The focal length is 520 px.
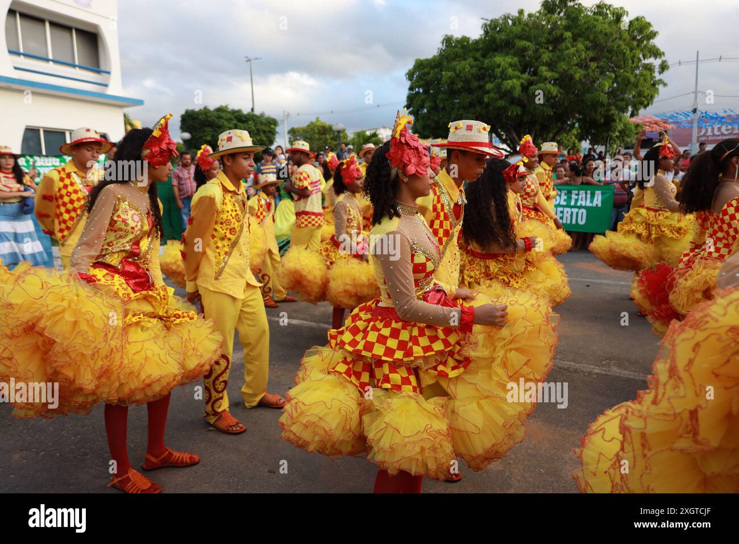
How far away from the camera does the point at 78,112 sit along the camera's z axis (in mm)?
20922

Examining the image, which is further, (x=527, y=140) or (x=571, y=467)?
(x=527, y=140)

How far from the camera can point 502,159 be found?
4289 millimetres

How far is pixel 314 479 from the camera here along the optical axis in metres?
3.32

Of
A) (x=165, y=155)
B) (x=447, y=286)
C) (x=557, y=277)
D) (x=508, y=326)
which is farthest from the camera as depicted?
(x=557, y=277)

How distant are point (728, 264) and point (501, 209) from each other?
270 centimetres

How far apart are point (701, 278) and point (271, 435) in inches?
130

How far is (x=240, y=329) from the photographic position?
4180 mm

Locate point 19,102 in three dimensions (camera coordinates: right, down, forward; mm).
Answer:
(-12489, -6027, 18516)

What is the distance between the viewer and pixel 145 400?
286cm

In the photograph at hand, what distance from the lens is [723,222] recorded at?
3.62 metres

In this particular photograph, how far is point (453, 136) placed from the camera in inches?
127

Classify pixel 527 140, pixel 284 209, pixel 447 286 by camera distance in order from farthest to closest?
pixel 284 209 > pixel 527 140 > pixel 447 286

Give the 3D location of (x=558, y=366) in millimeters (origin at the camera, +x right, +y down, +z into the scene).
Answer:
(1920, 956, 5277)

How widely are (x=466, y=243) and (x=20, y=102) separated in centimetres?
2016

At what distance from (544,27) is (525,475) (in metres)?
22.0

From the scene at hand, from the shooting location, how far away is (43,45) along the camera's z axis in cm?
2005

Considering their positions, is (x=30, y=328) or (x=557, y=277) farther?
(x=557, y=277)

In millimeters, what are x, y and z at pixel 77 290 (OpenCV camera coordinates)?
(-1492, 94, 2656)

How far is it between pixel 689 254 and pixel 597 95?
18309 millimetres

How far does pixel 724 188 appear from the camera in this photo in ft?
12.1

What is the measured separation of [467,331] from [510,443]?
51cm
